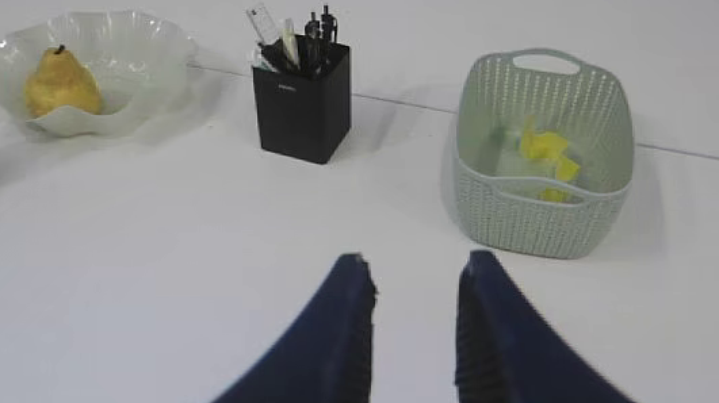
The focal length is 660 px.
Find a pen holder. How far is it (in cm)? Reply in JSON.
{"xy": [302, 111], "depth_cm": 63.7}
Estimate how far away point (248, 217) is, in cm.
60.7
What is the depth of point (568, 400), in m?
0.073
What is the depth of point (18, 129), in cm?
69.0
